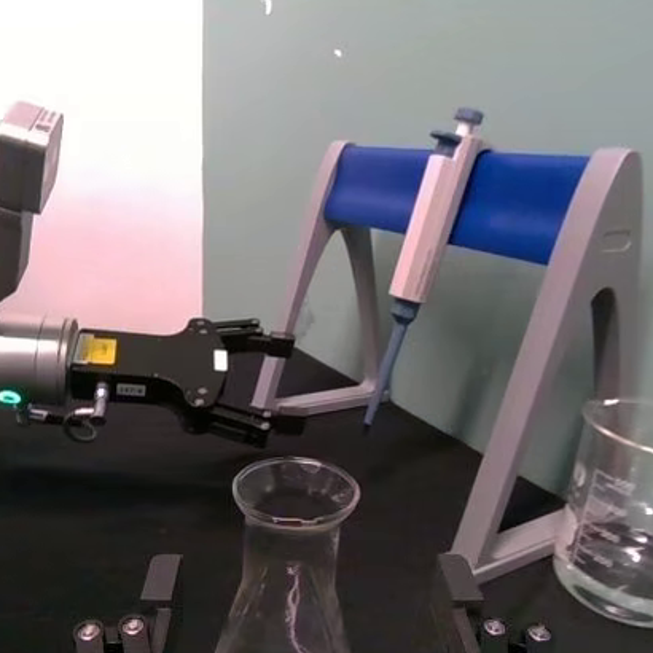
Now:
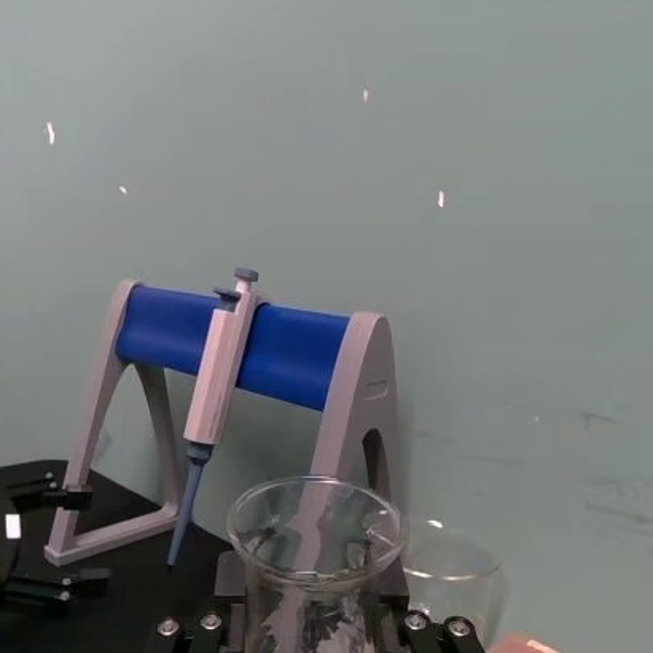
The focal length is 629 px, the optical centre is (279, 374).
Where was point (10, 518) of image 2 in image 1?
[218, 353]
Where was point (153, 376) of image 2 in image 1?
[360, 248]
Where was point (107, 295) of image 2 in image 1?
[317, 169]
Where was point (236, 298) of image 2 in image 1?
[456, 142]
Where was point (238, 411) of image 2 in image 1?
[446, 283]
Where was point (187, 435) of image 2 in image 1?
[392, 292]
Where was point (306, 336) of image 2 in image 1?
[534, 182]
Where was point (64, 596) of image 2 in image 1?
[264, 426]
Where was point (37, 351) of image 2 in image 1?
[248, 232]
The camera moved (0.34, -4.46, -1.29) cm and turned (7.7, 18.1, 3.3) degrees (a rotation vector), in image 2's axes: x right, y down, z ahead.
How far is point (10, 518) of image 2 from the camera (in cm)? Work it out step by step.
Same point in image 1: (218, 353)
Lens distortion: small
Without the rotation = (218, 353) rotated by (-7.7, -18.1, -3.3) degrees = (4, 450)
Parallax in y = 450 - 518 = -68 px
Pixels from centre = 450 - 374 = 76 px
Depth = (focal length * move down - pixels from centre * move ahead) / parallax = (629 * (-4.46) - 76 * (-1.29)) / (-68) = (-2805.34 - (-98.04)) / (-68) = -2707.3 / (-68) = 39.8 cm
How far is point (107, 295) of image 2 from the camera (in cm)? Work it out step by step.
Same point in image 1: (317, 169)
Lens distortion: small
Without the rotation = (317, 169) rotated by (-7.7, -18.1, -3.3) degrees = (107, 258)
Parallax in y = 258 - 295 = -37 px
Pixels from centre = 258 - 374 = -116 px
Depth = (focal length * move down - pixels from centre * move ahead) / parallax = (629 * (-4.46) - (-116) * (-1.29)) / (-37) = (-2805.34 - 149.64) / (-37) = -2954.98 / (-37) = 79.9 cm
